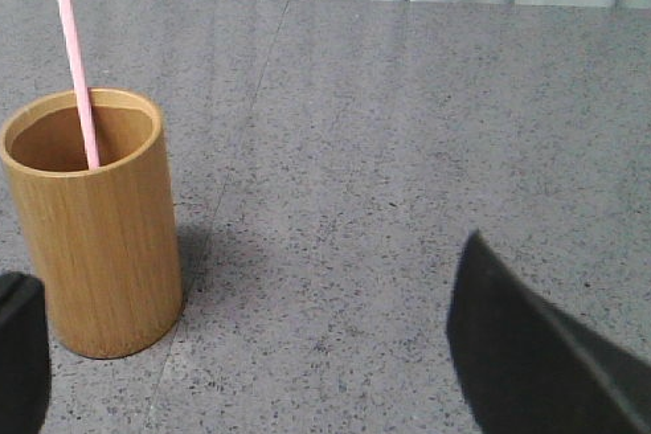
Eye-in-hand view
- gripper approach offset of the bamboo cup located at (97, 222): 18.0 centimeters
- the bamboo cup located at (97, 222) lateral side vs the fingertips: Left
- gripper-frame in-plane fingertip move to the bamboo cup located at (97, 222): Left by 6.9 centimeters, down by 7.8 centimeters
